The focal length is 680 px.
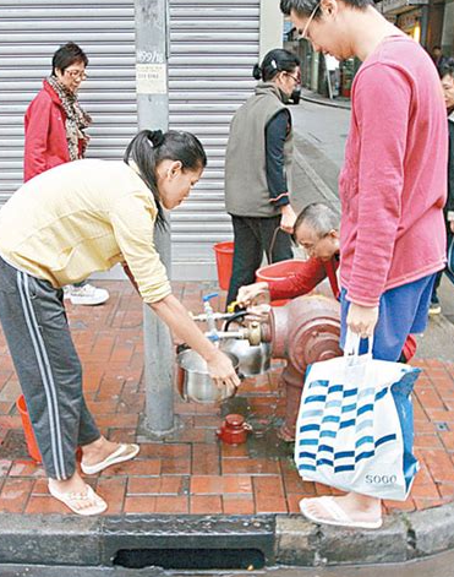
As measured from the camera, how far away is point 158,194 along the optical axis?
2583 millimetres

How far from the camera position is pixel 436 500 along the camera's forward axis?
301 centimetres

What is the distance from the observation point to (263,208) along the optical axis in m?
4.36

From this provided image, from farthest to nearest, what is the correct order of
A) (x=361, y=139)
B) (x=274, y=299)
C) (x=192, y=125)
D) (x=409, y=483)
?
1. (x=192, y=125)
2. (x=274, y=299)
3. (x=409, y=483)
4. (x=361, y=139)

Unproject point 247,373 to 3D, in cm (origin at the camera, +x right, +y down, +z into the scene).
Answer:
(10, 39, 317)

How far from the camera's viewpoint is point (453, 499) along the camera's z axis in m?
3.03

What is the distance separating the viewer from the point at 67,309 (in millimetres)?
5219

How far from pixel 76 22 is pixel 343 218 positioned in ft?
11.9

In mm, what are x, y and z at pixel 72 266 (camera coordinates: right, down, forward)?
(-608, -87, 2669)

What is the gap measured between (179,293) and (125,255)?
122 inches

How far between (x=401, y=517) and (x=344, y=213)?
133 centimetres

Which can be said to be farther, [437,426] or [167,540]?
[437,426]

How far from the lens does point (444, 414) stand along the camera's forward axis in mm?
3725

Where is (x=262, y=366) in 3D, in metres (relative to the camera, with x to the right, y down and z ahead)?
(0.17, 0.36, 3.17)

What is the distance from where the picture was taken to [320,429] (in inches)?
104

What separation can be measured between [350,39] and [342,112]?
942 inches

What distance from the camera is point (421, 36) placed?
76.7 feet

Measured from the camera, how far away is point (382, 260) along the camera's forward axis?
2327 millimetres

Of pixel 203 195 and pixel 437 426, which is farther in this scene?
pixel 203 195

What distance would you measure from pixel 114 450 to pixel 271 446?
2.55 feet

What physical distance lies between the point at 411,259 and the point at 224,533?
4.39ft

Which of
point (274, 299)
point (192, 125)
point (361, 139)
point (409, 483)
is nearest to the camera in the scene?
point (361, 139)

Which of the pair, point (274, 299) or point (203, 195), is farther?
point (203, 195)
